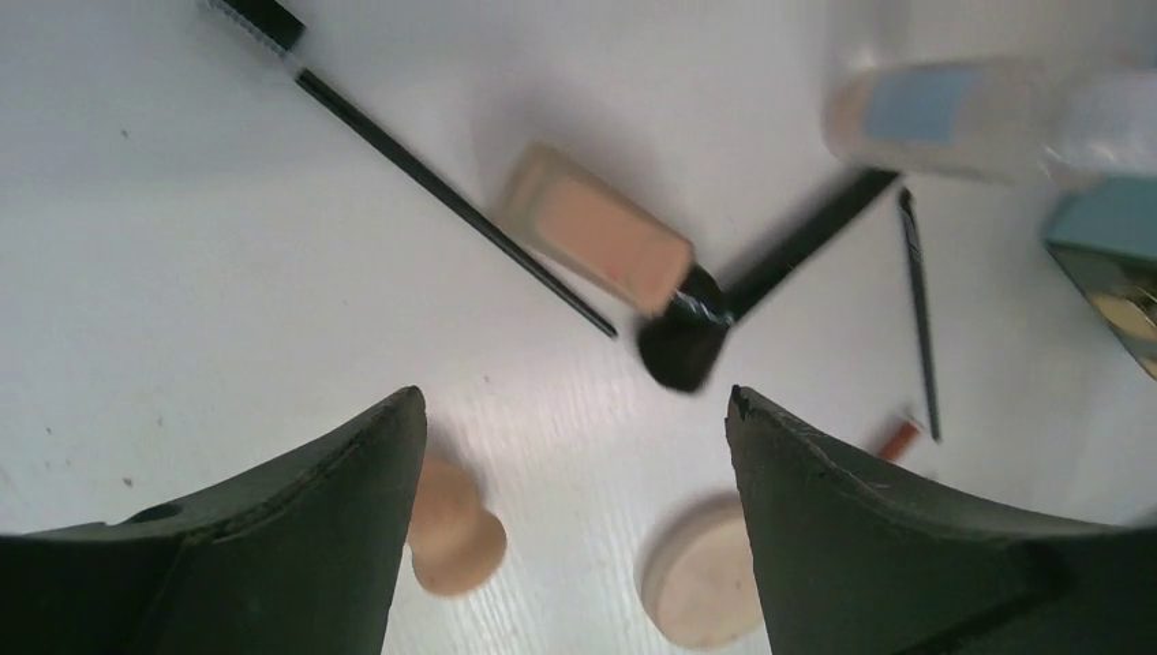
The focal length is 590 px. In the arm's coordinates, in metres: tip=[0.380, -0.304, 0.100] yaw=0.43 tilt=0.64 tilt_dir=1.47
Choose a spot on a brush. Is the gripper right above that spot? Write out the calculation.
Brush: pixel (283, 37)
Going straight down, the gripper lands at: (496, 305)
Gap right in the picture ≈ -0.061 m
Gap up in the picture ≈ 0.092 m
Picture right, in the arm's axes = (cos(yaw), sin(yaw)) = (cos(0.43), sin(0.43)) = (0.909, 0.417)
Picture up, in the arm's axes = (-sin(yaw), cos(yaw)) = (-0.417, 0.909)
Move = gap right * picture right + gap up * picture up = -0.061 * (0.909, 0.417) + 0.092 * (-0.417, 0.909) = (-0.094, 0.058) m
Goal = tip + move = (0.380, -0.304) + (-0.094, 0.058) = (0.286, -0.246) m
Distance to move = sqrt((-0.094)^2 + 0.058^2) = 0.110 m
Lined up (within 0.02 m)? 0.110 >= 0.02, so no
